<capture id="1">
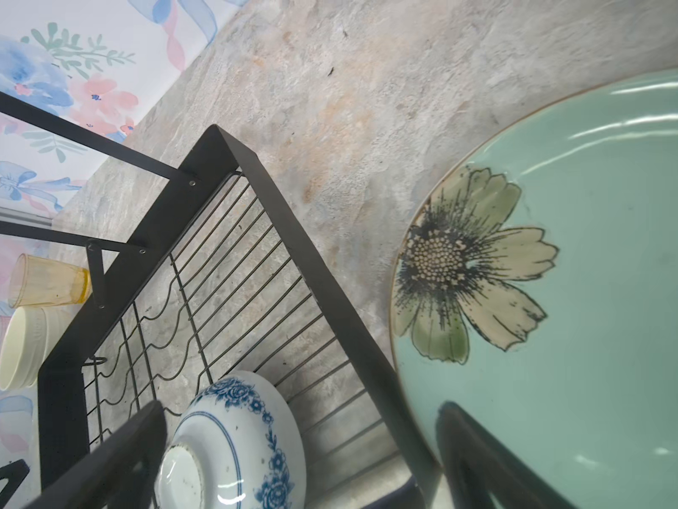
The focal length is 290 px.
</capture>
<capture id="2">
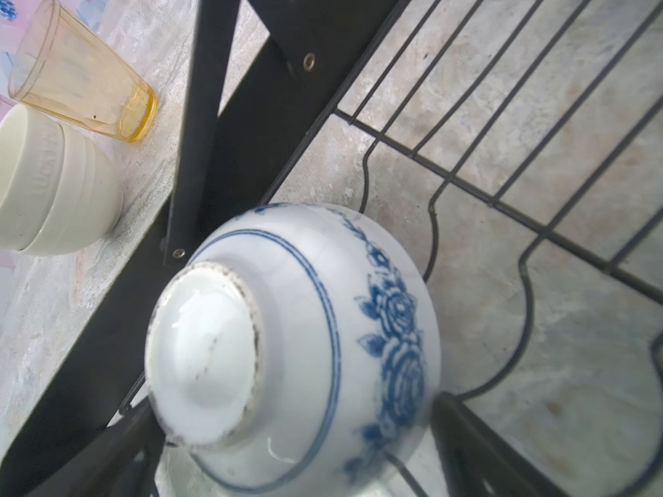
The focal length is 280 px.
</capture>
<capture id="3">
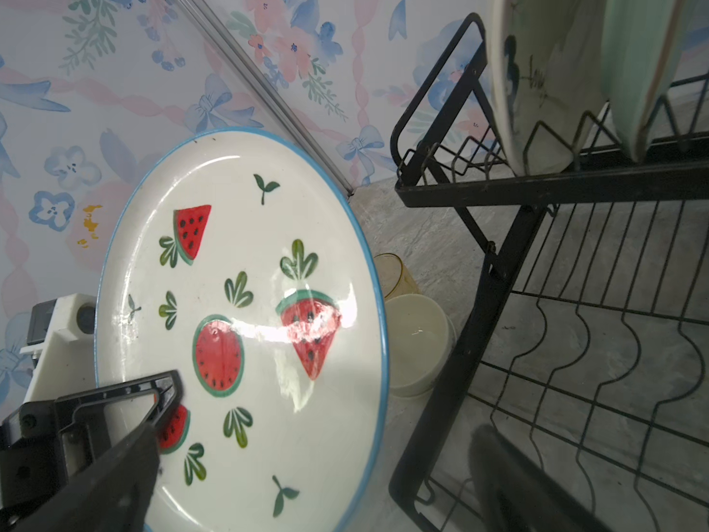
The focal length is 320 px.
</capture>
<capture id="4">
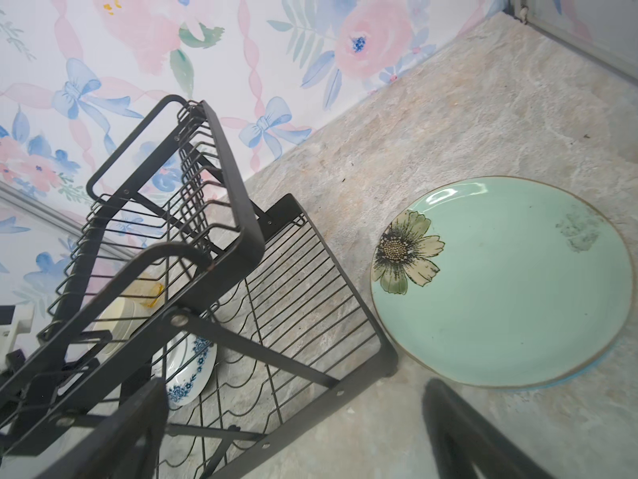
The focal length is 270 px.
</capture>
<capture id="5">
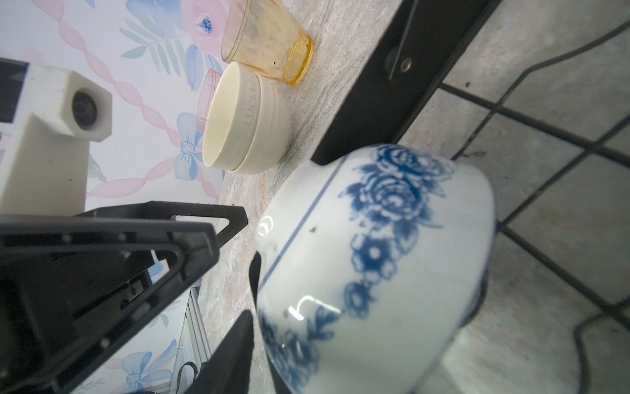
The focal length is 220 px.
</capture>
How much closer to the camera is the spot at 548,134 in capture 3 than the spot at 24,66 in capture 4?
11.4 inches
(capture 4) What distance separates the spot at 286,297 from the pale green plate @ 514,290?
11.3 inches
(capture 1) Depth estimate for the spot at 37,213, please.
24.5 inches
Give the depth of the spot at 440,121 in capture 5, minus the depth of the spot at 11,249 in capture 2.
-2.0 inches
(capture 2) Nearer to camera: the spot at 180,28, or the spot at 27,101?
the spot at 27,101
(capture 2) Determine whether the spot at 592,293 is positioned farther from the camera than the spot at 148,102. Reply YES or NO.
NO
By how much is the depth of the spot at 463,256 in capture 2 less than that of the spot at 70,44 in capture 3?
13.9 inches
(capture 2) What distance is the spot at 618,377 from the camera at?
4.1 inches
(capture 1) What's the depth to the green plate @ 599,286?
5.7 inches
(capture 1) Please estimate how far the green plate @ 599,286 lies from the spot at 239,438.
7.8 inches
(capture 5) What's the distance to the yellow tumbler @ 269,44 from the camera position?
9.6 inches
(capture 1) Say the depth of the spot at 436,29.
9.0 inches
